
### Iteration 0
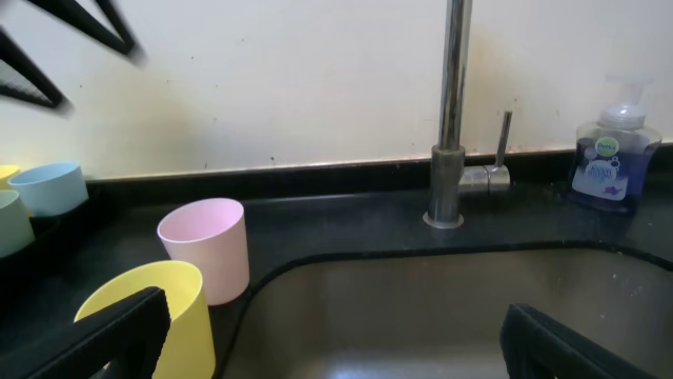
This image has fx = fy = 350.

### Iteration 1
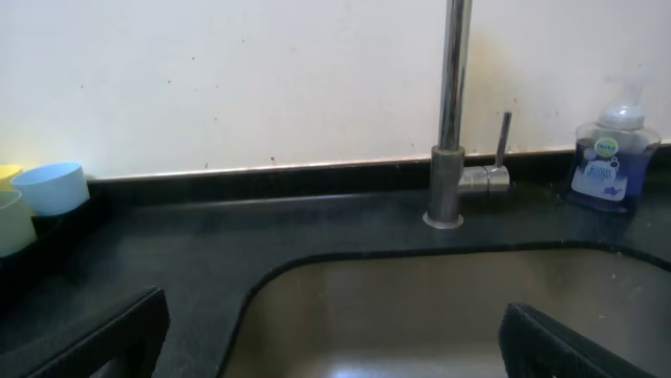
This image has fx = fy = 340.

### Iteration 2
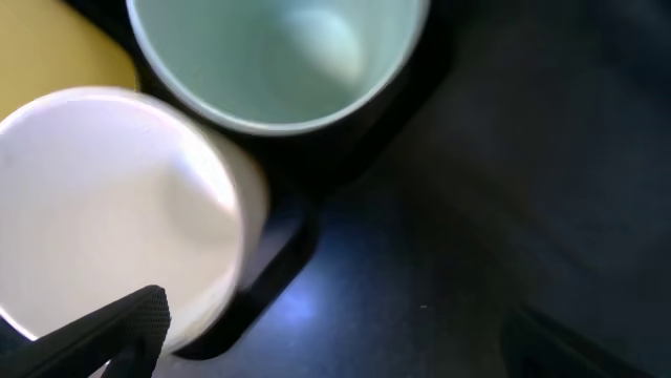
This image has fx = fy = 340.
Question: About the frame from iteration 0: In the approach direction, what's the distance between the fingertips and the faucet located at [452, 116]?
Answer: About 11.6 inches.

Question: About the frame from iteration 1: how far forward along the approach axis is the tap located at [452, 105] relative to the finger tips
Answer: 11.7 inches ahead.

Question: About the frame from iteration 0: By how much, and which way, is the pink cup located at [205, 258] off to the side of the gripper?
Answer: About 4.5 inches left, I think.

